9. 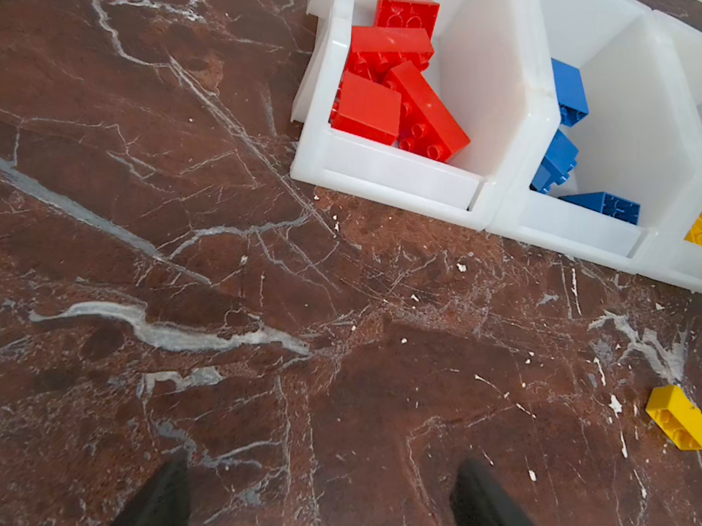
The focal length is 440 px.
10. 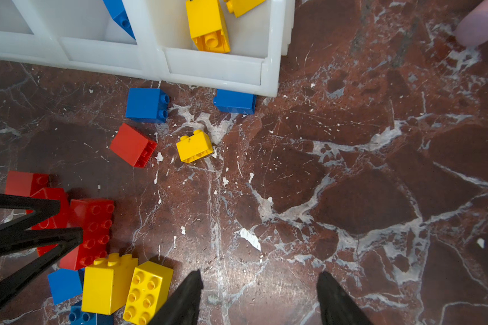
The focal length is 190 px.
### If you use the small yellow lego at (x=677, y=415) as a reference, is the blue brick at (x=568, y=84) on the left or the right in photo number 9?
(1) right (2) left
2

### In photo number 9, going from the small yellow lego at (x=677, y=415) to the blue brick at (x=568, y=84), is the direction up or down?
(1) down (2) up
2

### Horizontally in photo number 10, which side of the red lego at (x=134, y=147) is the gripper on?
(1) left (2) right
2

